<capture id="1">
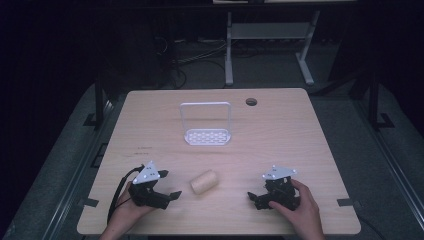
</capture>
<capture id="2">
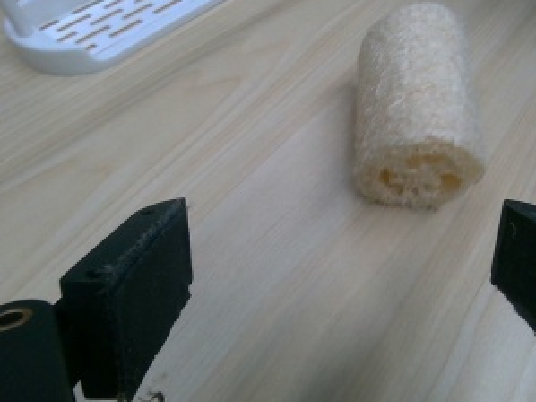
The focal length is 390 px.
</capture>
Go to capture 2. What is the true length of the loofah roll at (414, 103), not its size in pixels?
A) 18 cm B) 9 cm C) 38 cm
B) 9 cm

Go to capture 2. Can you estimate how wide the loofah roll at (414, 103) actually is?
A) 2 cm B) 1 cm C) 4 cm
C) 4 cm

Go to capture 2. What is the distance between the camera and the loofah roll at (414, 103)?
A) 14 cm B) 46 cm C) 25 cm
A) 14 cm

